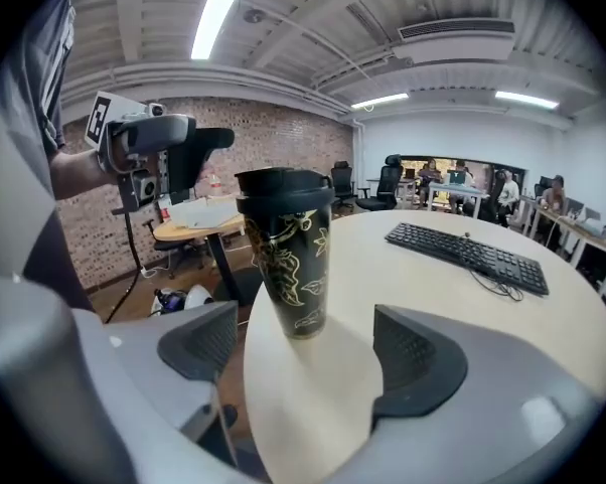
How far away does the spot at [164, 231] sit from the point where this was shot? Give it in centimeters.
69.4 cm.

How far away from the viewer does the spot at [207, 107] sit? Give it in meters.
1.474 m.

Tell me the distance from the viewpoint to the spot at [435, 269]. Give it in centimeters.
25.2 cm.

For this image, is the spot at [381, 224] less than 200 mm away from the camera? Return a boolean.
False

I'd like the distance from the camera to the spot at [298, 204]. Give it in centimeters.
9.4 cm.

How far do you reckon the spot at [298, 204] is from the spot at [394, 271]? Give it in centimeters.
26.8 cm.

